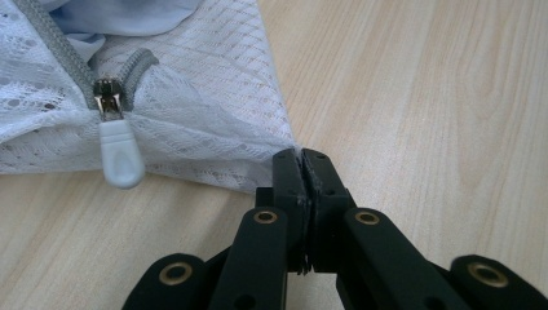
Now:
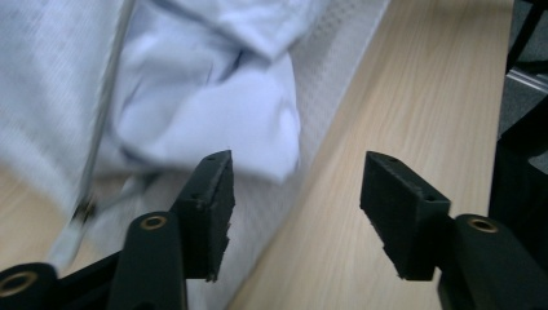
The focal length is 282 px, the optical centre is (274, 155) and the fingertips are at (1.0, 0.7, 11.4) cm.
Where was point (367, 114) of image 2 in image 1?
[439, 45]
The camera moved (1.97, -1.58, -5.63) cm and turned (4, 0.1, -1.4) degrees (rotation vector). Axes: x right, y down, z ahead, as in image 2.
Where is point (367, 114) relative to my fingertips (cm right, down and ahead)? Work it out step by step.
Same point in image 1: (439, 45)
Lens distortion: small
Corrected for the turn = (439, 45) rotated by (-4, -0.1, 1.4) degrees = (437, 71)
Shift in x = 437 - 367 = 70 px
Pixels from centre = 437 - 274 = 163 px
Depth = (focal length * move right - pixels from centre * move ahead) / shift = (282 * 1.97 - 163 * (-5.63)) / 70 = (555.54 - (-917.69)) / 70 = 1473.23 / 70 = 21.0 cm
Right of the camera = (x - centre x) * depth / focal length = (367 - 274) * 21.0 / 282 = 6.9 cm
Down from the camera = (y - centre y) * depth / focal length = (114 - 155) * 21.0 / 282 = -3.1 cm
Offset = (right, down, depth) - fingertips = (6.9, -3.1, 21.0) - (1.0, 0.7, 11.4) = (5.9, -3.8, 9.6) cm
Is that point where the fingertips would close? no
